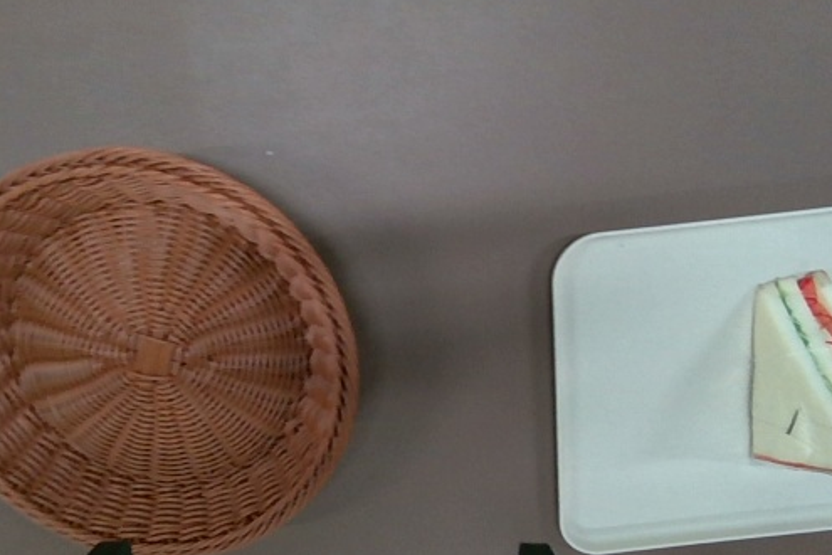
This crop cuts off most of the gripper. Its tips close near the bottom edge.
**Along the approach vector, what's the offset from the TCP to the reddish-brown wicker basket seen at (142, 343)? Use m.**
0.316 meters

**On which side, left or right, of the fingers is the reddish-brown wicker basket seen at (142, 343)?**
left

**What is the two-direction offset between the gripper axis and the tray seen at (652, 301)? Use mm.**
216 millimeters to the right; 30 millimeters up

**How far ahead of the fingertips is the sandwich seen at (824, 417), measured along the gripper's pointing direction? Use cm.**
26.0 centimeters

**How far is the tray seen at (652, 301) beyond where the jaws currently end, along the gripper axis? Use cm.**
32.4 centimeters

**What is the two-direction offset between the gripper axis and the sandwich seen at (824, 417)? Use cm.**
30.8 centimeters to the right; 4.1 centimeters down

